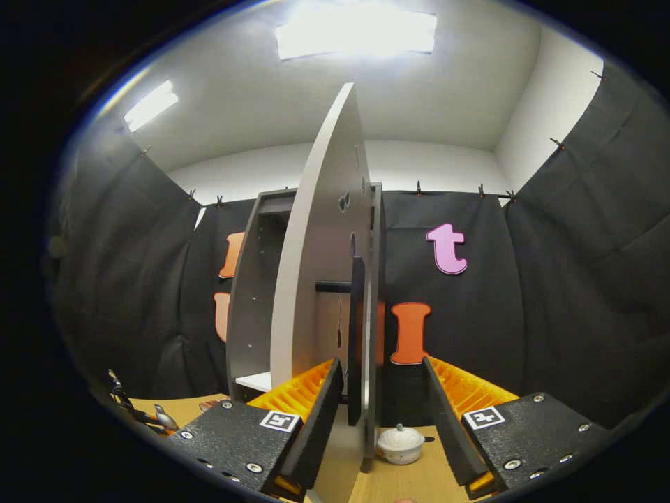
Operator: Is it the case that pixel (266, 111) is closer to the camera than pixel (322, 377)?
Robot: Nope.
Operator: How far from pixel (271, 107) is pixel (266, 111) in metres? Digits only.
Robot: 0.07
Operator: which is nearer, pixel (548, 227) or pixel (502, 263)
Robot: pixel (548, 227)
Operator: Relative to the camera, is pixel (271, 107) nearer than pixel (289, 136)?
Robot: Yep.
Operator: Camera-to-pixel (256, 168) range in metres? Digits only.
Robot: 1.96
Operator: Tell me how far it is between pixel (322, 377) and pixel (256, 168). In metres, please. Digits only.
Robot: 2.22
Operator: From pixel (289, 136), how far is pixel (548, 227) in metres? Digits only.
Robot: 2.38
